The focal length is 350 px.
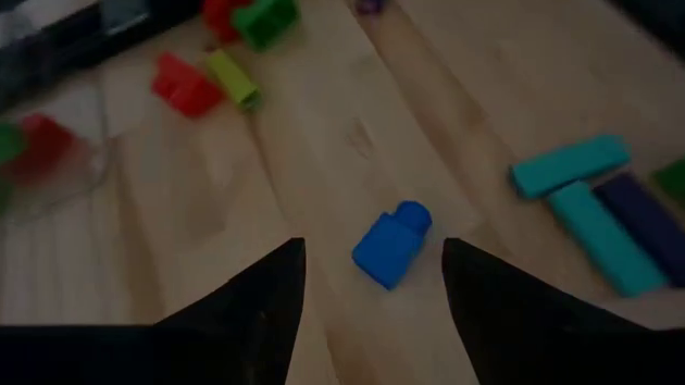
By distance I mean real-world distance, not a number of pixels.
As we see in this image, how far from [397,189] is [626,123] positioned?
179 mm

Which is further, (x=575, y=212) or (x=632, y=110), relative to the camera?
(x=632, y=110)

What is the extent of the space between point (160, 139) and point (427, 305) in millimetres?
288

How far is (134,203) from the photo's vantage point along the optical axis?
0.320 metres

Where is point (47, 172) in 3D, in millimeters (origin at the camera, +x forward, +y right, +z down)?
(355, -298, -20)

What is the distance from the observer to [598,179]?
24.6cm

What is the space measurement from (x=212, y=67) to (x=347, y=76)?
13.5 cm

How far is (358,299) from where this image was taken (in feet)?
0.817

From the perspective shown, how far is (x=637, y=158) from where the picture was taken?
248mm

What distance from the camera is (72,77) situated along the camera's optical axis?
40.6 cm

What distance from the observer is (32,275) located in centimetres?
31.2

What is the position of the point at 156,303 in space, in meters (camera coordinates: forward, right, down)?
(0.278, -0.148, 0.088)

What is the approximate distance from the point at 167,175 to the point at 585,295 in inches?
13.52

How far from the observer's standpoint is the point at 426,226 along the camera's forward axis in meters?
0.244

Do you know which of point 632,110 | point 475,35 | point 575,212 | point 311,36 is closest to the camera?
point 575,212

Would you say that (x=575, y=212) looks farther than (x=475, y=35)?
No

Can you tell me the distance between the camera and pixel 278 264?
8.4cm

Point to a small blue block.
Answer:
(390,245)
